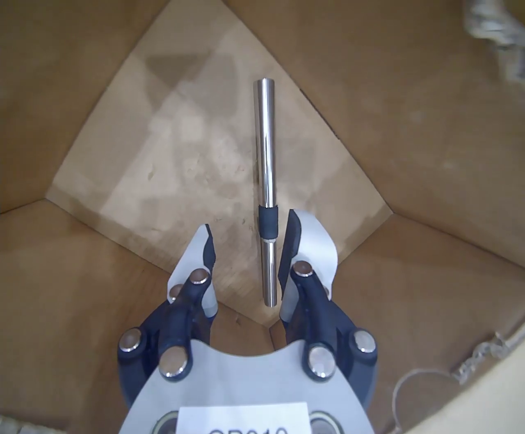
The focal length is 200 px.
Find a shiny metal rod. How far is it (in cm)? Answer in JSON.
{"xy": [266, 156], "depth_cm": 17.6}
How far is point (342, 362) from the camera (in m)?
0.071
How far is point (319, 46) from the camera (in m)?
0.114
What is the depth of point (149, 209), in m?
0.189
